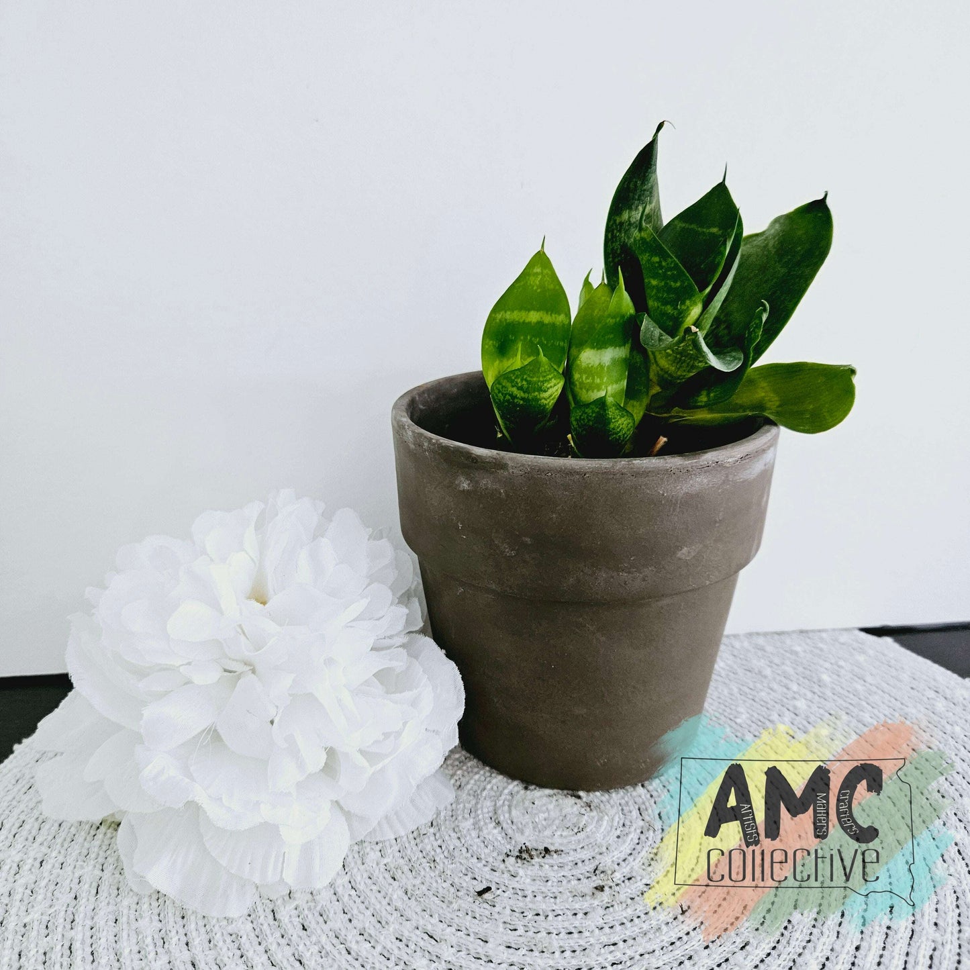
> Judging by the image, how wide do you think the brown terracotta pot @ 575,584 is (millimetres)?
128 millimetres
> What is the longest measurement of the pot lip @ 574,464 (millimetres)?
122 millimetres
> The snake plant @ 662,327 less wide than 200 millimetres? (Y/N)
Y
